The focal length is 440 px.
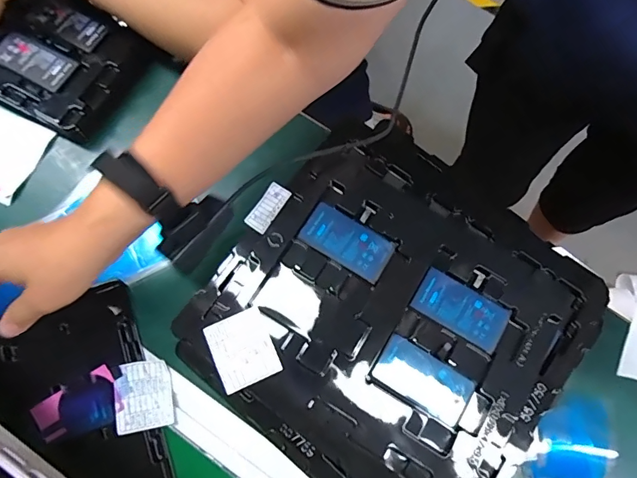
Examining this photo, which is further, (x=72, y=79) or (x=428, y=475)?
(x=72, y=79)

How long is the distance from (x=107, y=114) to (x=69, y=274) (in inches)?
9.17

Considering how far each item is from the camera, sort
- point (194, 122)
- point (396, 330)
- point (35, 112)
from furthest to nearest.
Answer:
point (35, 112) → point (396, 330) → point (194, 122)

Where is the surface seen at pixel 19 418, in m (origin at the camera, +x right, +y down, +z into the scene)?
(-0.264, 0.159, 0.402)

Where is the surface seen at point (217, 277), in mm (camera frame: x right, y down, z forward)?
(-93, 36, 412)

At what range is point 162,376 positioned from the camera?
0.414 meters

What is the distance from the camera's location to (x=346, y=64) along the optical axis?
0.352 m

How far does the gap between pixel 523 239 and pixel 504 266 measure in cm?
4.1

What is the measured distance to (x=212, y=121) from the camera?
0.349 meters

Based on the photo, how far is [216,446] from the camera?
410 mm

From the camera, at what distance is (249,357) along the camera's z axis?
0.379m

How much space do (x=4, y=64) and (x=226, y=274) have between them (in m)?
0.339

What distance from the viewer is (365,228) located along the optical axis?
0.416m

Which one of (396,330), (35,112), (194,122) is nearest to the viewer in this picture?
(194,122)

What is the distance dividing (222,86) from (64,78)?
24.7cm

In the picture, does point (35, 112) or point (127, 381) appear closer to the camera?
point (127, 381)

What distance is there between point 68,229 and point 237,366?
0.169 meters

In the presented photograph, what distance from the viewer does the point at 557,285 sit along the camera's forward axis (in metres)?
0.399

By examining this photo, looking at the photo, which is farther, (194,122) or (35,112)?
(35,112)

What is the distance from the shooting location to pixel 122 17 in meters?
0.478

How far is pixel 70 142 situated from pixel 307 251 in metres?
0.291

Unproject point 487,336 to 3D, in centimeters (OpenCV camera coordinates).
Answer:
(15.3, 8.9, 38.4)

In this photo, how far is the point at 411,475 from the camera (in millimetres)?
357
